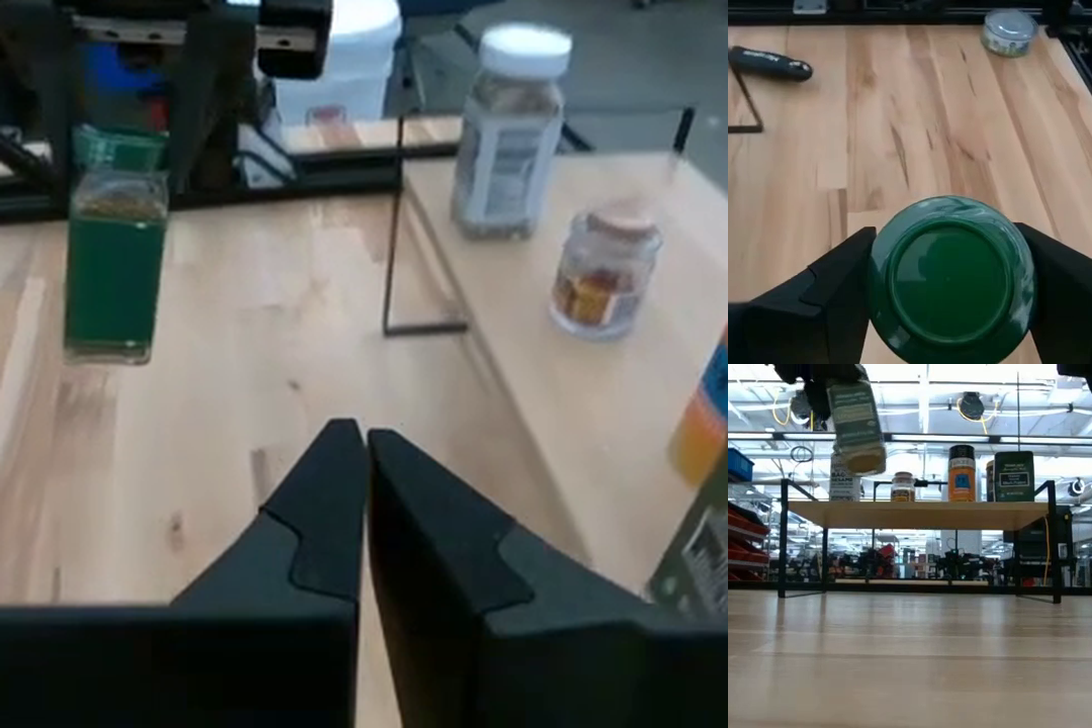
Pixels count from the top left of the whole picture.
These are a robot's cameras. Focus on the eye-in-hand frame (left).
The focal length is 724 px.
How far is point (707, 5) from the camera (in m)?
3.87
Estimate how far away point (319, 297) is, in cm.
62.3
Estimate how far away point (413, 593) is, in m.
0.08
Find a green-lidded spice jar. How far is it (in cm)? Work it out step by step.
Position in the image: (116, 261)
Opposite edges: (109, 358), (124, 132)
Apparent size = √((124 − 109)² + (358 − 132)²) = 226 px
Real size ≈ 10.4 cm
Distance = focal length × real size / apparent size = 724 × 10.4 / 226 = 33.3 cm
